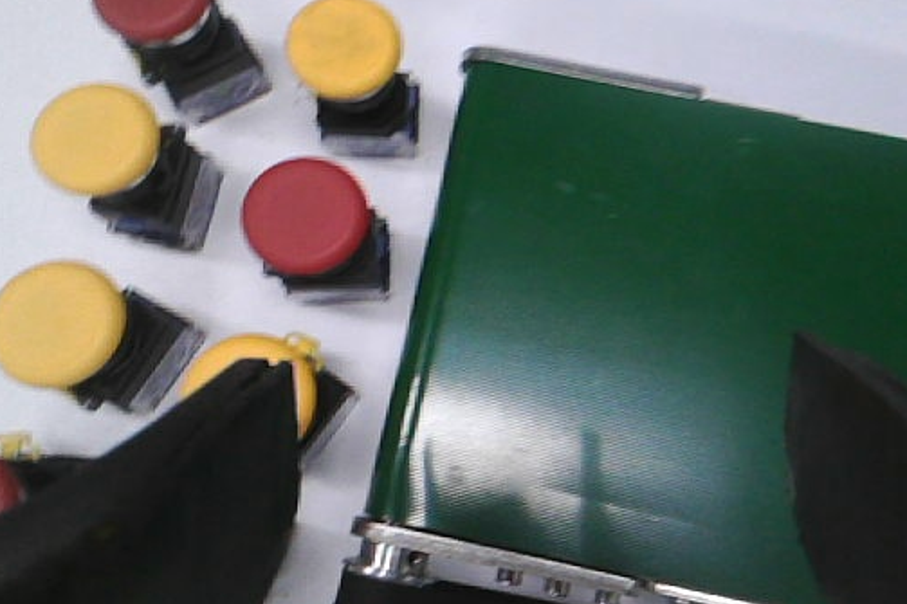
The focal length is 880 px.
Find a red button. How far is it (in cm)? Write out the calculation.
Position in the image: (307, 210)
Opposite edges: (252, 243), (360, 189)
Apparent size = √((360 − 252)² + (243 − 189)²) = 121 px
Actual size ≈ 3.6 cm
Depth = focal length × actual size ÷ apparent size = 880 × 3.6 ÷ 121 = 26.2 cm
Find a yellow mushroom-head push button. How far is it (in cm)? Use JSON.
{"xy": [101, 146], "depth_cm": 27.1}
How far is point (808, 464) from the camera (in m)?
0.115
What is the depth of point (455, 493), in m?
0.253
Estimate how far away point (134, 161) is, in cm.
27.2
